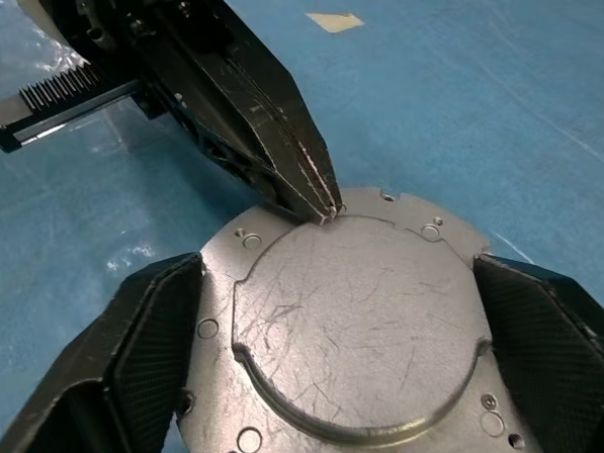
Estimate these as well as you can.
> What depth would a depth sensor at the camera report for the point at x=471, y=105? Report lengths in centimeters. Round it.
21 centimetres
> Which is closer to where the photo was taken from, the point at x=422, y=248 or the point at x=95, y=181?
the point at x=422, y=248
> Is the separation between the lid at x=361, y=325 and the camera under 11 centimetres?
yes
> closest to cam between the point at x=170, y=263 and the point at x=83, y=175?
the point at x=170, y=263
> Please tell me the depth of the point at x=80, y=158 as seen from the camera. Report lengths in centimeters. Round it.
19 centimetres
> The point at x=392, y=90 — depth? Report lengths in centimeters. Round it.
22 centimetres
